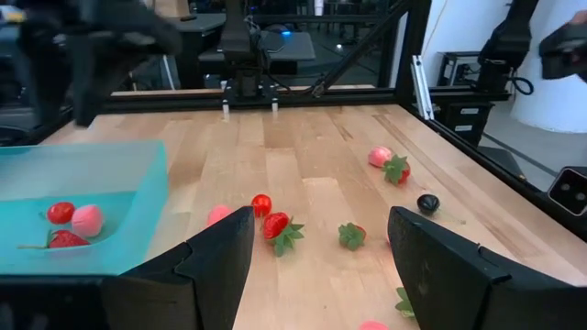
the red fruit at x=60, y=214 left or right of hand ... Left.
the red strawberry at x=396, y=168 left or right of hand ... Right.
depth of the red strawberry at x=396, y=168 ... 39.4 centimetres.
fingertips to the red fruit at x=60, y=214 along approach axis ... 17.8 centimetres.
